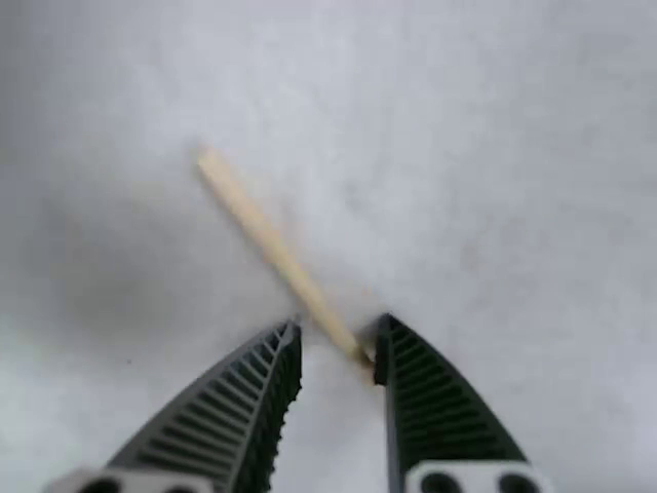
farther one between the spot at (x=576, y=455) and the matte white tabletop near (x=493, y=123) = The spot at (x=576, y=455)
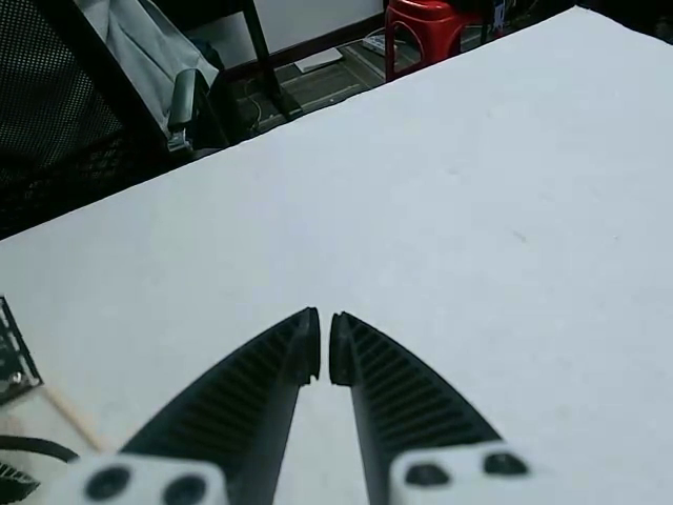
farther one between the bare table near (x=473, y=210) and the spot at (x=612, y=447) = The bare table near (x=473, y=210)
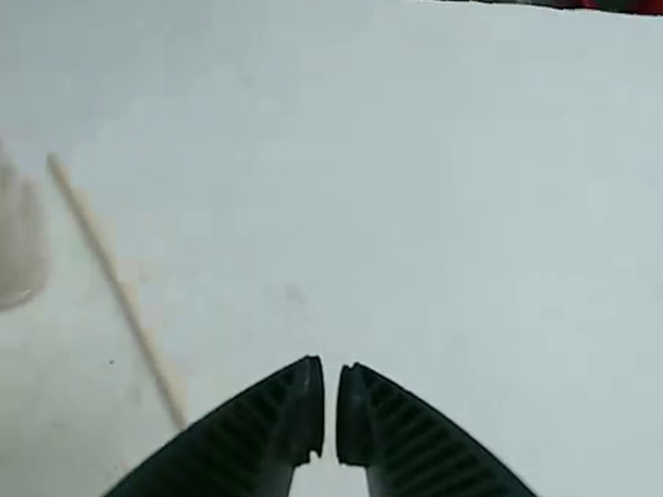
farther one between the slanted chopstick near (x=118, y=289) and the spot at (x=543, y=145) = The spot at (x=543, y=145)
